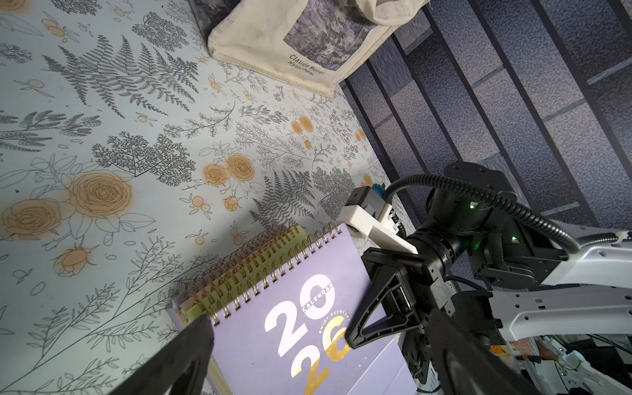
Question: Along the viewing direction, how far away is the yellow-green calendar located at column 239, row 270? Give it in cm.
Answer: Roughly 21.5 centimetres.

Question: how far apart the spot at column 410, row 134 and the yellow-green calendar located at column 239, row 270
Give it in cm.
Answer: Approximately 64.7 centimetres.

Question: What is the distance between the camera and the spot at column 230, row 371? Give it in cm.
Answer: The depth is 16.2 centimetres.

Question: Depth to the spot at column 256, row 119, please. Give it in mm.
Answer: Estimated at 377 millimetres.

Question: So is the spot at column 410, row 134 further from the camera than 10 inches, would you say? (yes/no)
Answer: Yes

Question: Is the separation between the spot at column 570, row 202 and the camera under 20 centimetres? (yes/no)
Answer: No

